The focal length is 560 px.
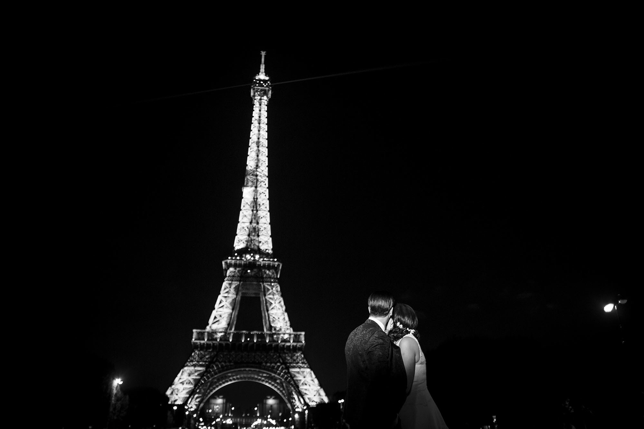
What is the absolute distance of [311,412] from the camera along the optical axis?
46.2m

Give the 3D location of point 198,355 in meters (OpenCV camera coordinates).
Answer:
(-10.25, 11.74, 46.78)

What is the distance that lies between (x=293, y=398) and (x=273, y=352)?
6.28 m

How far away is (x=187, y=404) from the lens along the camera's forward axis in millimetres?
43844

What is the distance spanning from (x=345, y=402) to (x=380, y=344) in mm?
676

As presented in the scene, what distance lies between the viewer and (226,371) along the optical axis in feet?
158

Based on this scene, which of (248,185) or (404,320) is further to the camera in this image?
(248,185)

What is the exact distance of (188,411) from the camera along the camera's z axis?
149 ft

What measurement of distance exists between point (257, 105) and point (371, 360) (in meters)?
53.9

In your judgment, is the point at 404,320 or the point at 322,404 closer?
the point at 404,320

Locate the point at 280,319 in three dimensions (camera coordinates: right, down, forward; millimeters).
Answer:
(-3547, 9042, 48562)

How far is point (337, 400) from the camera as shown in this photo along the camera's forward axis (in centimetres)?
7731

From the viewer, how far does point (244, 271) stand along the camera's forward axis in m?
49.4

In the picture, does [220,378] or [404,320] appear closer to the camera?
[404,320]

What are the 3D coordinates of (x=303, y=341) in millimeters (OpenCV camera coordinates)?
(-1622, 10954, 48406)

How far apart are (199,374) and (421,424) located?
42783 mm

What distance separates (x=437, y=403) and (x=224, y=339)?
1958 cm

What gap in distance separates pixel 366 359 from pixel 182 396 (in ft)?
137

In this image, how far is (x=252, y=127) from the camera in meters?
55.8

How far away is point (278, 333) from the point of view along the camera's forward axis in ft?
158

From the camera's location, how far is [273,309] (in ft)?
160
